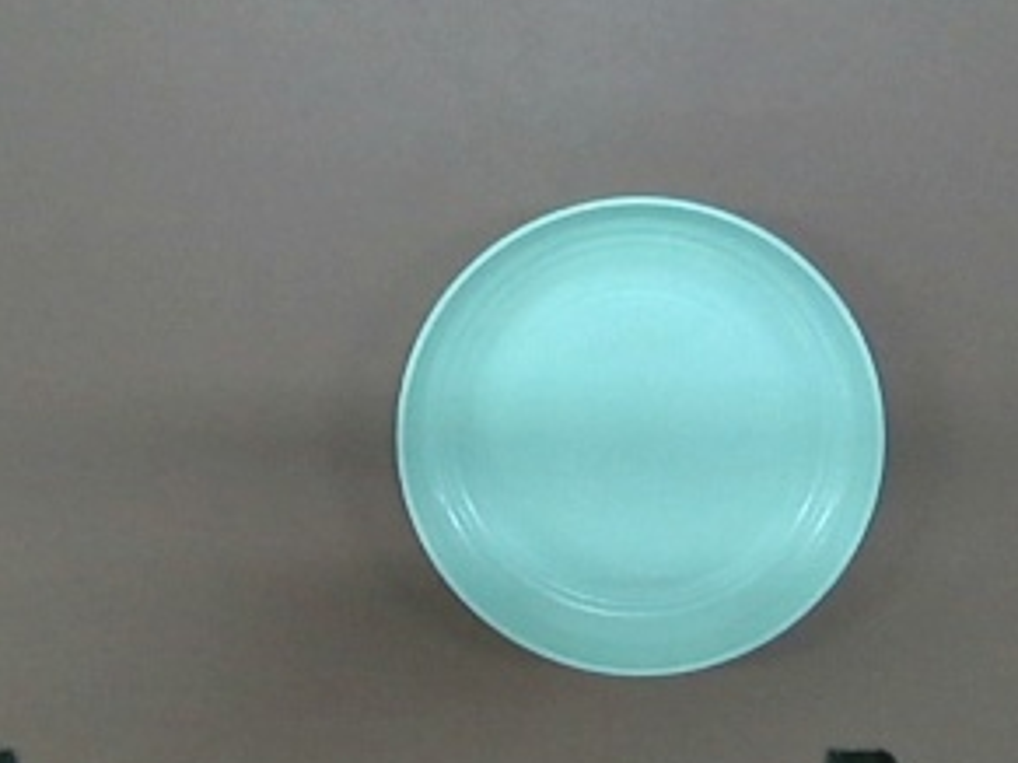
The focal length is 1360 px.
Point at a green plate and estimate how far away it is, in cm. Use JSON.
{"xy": [645, 435], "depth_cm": 57.0}
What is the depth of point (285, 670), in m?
0.59
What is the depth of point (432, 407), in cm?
55.9
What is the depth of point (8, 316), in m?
0.58
